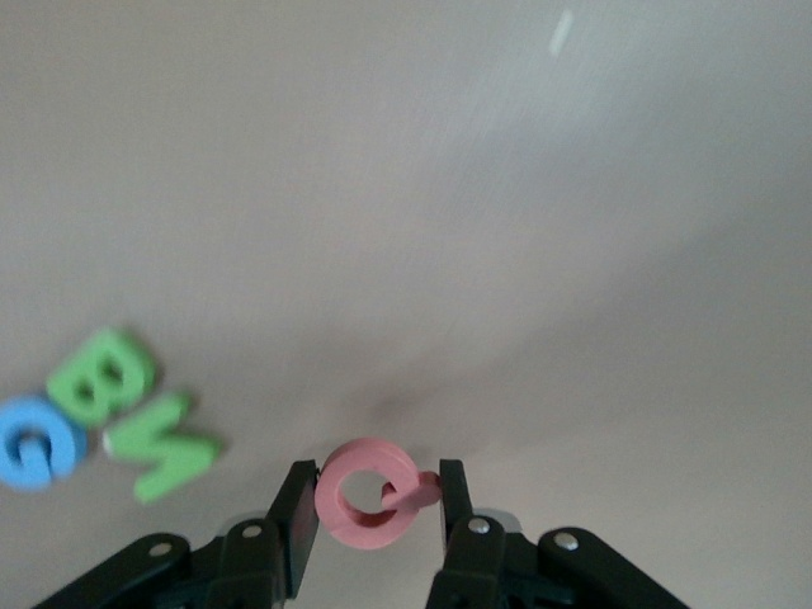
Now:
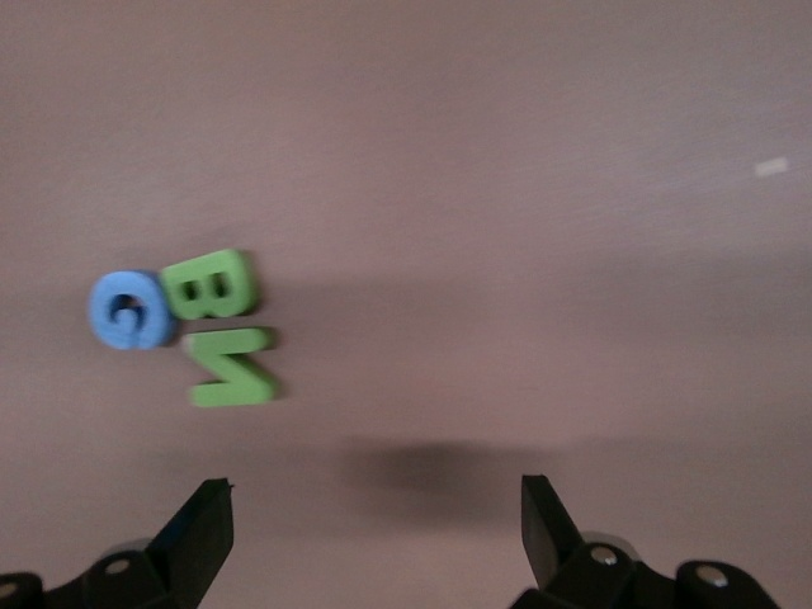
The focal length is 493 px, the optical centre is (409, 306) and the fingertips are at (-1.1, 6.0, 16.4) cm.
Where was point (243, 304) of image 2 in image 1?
[144, 378]
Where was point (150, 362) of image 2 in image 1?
[80, 485]
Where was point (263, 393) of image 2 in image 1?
[207, 455]
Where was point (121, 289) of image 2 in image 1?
[11, 423]
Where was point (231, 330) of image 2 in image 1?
[145, 410]
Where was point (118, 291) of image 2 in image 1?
[9, 426]
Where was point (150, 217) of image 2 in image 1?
[7, 337]
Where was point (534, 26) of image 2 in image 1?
out of view
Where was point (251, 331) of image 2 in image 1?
[167, 401]
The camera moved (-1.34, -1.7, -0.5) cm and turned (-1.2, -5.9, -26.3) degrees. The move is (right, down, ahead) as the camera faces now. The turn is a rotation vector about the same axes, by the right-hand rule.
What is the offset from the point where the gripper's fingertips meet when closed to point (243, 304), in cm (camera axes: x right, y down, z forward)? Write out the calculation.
In image 1: (144, 378)
Lens distortion: small
Corrected for the turn = (144, 378) rotated by (1.2, 5.9, 26.3) degrees = (203, 257)
Shift in y = 257 - 304 = -47 px
Pixels from centre = 257 - 306 = -49 px
Depth = (focal length · move down - pixels from centre · move ahead) / shift = (493 · (-1.7) - (-49) · (-0.5)) / (-47) = (-838.1 - 24.5) / (-47) = -862.6 / (-47) = 18.4 cm
Right of the camera = (x - centre x) · depth / focal length = (243 - 409) · 18.4 / 493 = -6.2 cm
Down from the camera = (y - centre y) · depth / focal length = (304 - 306) · 18.4 / 493 = -0.1 cm
From the fingertips = (right, down, depth) - fingertips = (-6.2, -0.1, 18.4) - (-1.1, 6.0, 16.4) = (-5.1, -6.1, 2.0) cm
Between the fingers? no
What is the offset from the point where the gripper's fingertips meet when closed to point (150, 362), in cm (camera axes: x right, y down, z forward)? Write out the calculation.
In image 1: (80, 485)
Lens distortion: small
Corrected for the turn = (80, 485) rotated by (1.2, 5.9, 26.3) degrees = (110, 321)
Shift in y = 321 - 362 = -41 px
Pixels from centre = 321 - 306 = 15 px
Depth = (focal length · move down - pixels from centre · move ahead) / shift = (493 · (-1.7) - 15 · (-0.5)) / (-41) = (-838.1 - (-7.5)) / (-41) = -830.6 / (-41) = 20.3 cm
Right of the camera = (x - centre x) · depth / focal length = (150 - 409) · 20.3 / 493 = -10.7 cm
Down from the camera = (y - centre y) · depth / focal length = (362 - 306) · 20.3 / 493 = 2.3 cm
From the fingertips = (right, down, depth) - fingertips = (-10.7, 2.3, 20.3) - (-1.1, 6.0, 16.4) = (-9.6, -3.7, 3.9) cm
Between the fingers? no
